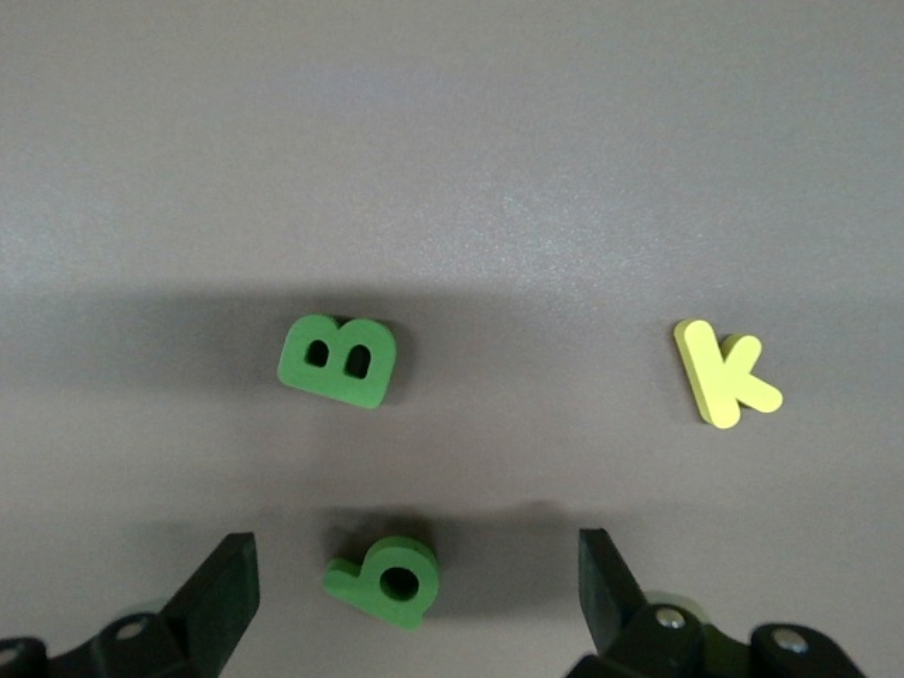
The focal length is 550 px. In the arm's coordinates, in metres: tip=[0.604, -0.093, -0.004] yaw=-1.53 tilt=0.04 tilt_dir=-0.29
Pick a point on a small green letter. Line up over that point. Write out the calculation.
Small green letter: pixel (343, 363)
Going straight down, the gripper lands at: (418, 540)
Offset right in the picture ≈ -0.020 m
Offset up in the picture ≈ 0.054 m
Picture right, in the arm's axes = (cos(yaw), sin(yaw)) = (cos(-1.53), sin(-1.53)) = (0.041, -0.999)
Picture up, in the arm's axes = (-sin(yaw), cos(yaw)) = (0.999, 0.041)
Move = offset right · picture right + offset up · picture up = -0.020 · (0.041, -0.999) + 0.054 · (0.999, 0.041) = (0.053, 0.022) m
New position = tip + move = (0.604, -0.093) + (0.053, 0.022) = (0.657, -0.071) m
Distance to move = √(0.053² + 0.022²) = 0.057 m
Already lined up (within 0.02 m)? 0.057 ≥ 0.02, so no
